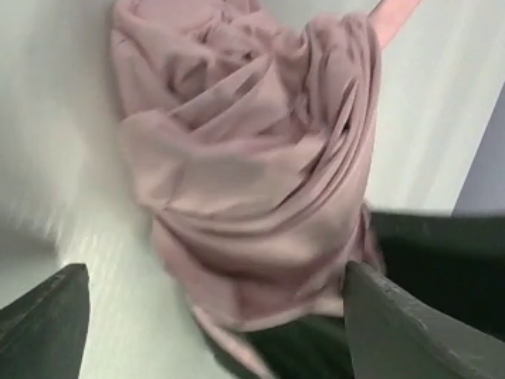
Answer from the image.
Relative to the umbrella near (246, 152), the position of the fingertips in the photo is lower.
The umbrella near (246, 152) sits 3.4 cm from the gripper's fingertips.
